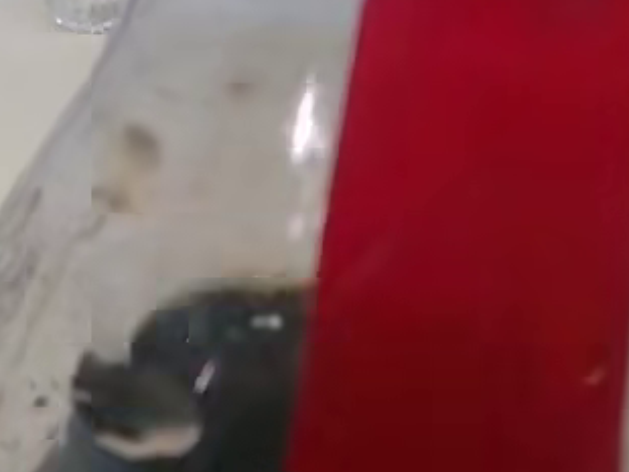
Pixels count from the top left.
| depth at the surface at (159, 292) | 6.7 in. |
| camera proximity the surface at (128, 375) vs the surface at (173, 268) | The surface at (128, 375). |
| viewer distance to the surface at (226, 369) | 5.6 in. |
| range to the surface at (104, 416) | 5.1 in. |
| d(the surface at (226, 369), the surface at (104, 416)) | 0.9 in. |
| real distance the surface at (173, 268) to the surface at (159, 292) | 0.4 in. |
